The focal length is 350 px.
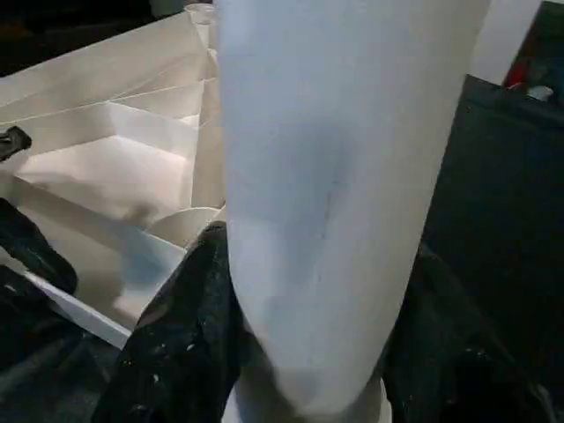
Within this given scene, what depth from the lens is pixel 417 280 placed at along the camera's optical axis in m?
0.07

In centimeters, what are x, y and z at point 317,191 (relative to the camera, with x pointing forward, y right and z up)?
(5.1, 0.5, 0.3)

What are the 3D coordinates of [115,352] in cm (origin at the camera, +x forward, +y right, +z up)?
(19.6, -9.4, -7.9)

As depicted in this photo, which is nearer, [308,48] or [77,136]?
[308,48]

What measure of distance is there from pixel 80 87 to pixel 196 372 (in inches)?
15.69

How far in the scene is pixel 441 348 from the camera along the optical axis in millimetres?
58

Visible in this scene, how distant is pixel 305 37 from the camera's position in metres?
0.04

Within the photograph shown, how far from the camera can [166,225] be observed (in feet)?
0.74

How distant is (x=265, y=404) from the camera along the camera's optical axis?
0.07 m

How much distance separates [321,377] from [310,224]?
3.4 cm

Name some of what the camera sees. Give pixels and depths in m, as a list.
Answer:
- leg [335, 175]: 0.050 m

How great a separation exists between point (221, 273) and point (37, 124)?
335 mm

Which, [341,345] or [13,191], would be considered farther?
[13,191]

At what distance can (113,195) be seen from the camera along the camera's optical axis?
0.909 feet

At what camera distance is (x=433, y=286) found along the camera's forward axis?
6.5 cm

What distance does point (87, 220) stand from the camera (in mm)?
241

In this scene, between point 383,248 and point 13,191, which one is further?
point 13,191

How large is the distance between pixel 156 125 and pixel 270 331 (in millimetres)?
303
